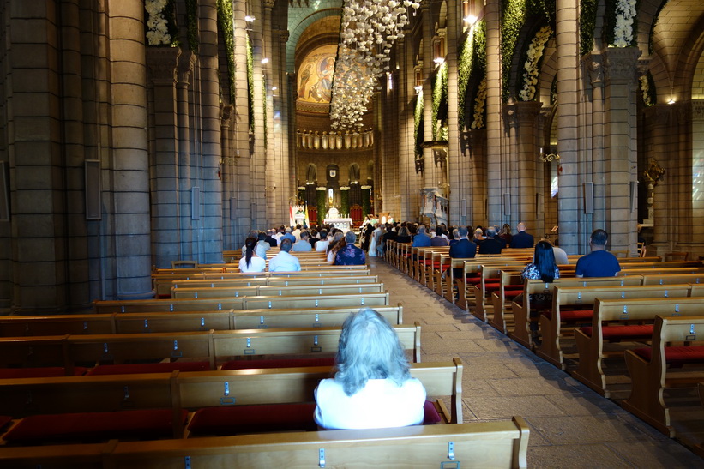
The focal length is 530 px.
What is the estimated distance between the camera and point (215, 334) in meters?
4.53

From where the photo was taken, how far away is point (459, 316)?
10211mm

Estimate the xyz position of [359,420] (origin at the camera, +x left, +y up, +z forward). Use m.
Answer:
(-0.04, -0.95, 2.71)

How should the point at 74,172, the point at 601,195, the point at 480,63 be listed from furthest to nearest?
the point at 480,63, the point at 601,195, the point at 74,172

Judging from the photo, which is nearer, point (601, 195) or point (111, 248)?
point (111, 248)

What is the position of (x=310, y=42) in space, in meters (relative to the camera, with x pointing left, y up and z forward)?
(4.19, 19.55, 54.19)

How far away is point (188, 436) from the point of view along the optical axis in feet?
11.0

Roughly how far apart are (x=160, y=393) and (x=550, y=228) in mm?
28466

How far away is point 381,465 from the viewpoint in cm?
241

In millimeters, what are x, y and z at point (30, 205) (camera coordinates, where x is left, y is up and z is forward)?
(4293, 389, 7109)

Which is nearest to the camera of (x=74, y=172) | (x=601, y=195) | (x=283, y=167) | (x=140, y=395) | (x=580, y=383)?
(x=140, y=395)

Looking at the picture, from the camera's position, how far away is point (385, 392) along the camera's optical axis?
273cm

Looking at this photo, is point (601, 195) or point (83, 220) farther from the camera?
point (601, 195)

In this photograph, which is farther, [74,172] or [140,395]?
[74,172]

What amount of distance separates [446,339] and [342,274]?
2.24 meters

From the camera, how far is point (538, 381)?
620 centimetres

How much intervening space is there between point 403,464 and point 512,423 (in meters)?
0.54

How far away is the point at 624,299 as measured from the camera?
578 centimetres

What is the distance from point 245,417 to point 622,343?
653cm

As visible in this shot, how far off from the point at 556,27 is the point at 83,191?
1284 cm

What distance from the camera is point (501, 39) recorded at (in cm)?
1912

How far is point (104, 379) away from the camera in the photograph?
3232 millimetres

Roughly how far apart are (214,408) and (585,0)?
539 inches
